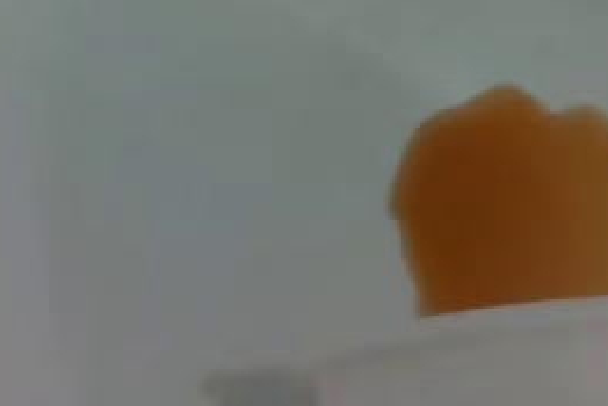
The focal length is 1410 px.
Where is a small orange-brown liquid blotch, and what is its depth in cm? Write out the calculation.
Position in the image: (520, 205)
Endpoints: (529, 98), (548, 299)
Apparent size = sqrt((548 - 529)^2 + (299 - 98)^2) = 202 px
Real size: about 4.0 cm
Distance from the camera = focal length * real size / apparent size = 1410 * 4.0 / 202 = 27.9 cm
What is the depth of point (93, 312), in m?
0.243
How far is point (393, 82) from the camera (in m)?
0.274
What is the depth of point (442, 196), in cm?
26.4
